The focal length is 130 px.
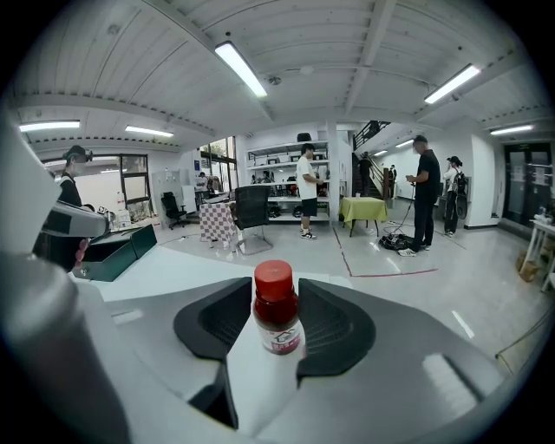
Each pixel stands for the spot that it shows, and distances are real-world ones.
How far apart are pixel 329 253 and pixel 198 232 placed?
10.026 ft

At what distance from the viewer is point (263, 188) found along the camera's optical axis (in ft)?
6.022

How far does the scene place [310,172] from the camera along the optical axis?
2.164m

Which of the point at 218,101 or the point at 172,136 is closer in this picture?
the point at 218,101

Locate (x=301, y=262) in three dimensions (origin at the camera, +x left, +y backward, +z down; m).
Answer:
(-0.336, -1.676, 0.587)

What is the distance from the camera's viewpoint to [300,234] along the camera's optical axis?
2.589m

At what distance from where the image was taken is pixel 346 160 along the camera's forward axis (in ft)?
14.978

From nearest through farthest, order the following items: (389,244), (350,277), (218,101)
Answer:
(350,277), (389,244), (218,101)

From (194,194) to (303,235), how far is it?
4622 millimetres

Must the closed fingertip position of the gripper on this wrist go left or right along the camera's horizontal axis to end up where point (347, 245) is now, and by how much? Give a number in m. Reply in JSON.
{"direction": "right", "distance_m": 1.156}

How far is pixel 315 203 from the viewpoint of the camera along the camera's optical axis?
2.346 meters

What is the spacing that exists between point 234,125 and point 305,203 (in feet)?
10.911

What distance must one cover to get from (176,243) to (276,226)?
7.657ft

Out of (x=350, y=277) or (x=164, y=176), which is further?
(x=164, y=176)

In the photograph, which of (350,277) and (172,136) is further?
(172,136)

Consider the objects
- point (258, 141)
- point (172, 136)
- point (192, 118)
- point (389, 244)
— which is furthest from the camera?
point (258, 141)

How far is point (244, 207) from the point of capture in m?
1.811

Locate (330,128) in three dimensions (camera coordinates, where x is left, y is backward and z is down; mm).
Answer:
(-1389, -2811, -2271)

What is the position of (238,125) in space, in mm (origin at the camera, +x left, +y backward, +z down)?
(1122, -3406, -2810)

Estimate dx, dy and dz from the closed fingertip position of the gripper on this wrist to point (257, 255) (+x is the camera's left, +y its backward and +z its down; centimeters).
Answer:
(26.7, -182.5, 51.0)

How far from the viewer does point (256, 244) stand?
7.399 feet

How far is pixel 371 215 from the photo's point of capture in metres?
1.976

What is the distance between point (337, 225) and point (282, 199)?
1.476m

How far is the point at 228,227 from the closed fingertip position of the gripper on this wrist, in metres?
1.921

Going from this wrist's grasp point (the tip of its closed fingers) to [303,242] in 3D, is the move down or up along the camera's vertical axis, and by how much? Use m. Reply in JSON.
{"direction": "down", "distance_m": 0.368}

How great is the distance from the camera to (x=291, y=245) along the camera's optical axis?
2.152 metres

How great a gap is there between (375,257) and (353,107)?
140.30 inches
